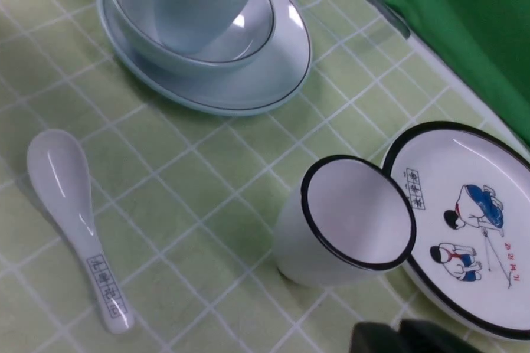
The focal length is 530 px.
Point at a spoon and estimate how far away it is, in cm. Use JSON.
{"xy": [56, 161], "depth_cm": 34.9}
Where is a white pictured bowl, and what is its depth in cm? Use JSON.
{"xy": [229, 52], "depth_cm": 42.7}
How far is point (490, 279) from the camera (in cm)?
43.0
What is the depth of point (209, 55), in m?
0.420
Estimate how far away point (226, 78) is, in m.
0.438
